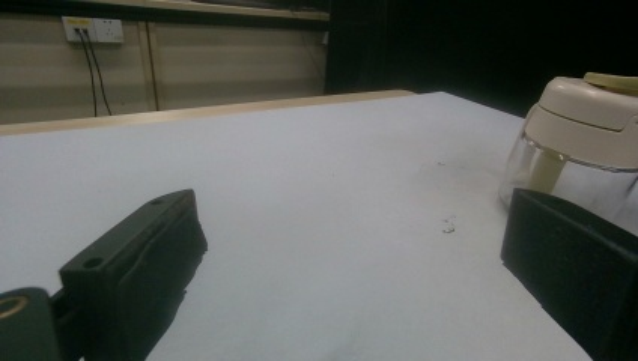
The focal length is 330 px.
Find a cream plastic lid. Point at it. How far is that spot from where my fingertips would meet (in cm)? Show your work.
Where the fingertips would meet: at (348, 199), depth: about 11.2 cm
Cream plastic lid: at (581, 124), depth: about 22.9 cm
Forward = object depth - fingertip depth = 22.9 - 11.2 = 11.7 cm
Right of the fingertips: about 17.7 cm
Down from the fingertips: about -4.6 cm
Straight-line distance = sqrt(forward^2 + right^2 + down^2) = sqrt(11.7^2 + 17.7^2 + (-4.6)^2) = 21.7 cm
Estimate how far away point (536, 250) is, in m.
0.080
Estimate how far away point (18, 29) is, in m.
1.005
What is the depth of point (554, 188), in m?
0.249
